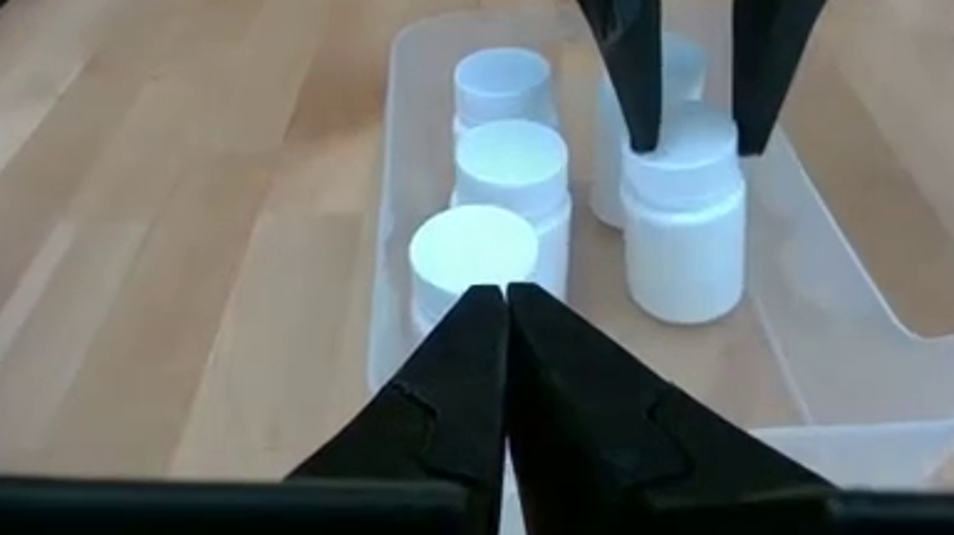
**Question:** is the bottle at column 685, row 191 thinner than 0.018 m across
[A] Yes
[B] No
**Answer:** B

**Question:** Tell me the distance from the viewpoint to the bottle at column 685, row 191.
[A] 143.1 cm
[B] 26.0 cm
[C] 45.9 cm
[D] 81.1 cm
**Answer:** B

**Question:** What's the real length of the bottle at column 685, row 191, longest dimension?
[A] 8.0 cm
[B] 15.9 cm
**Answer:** A

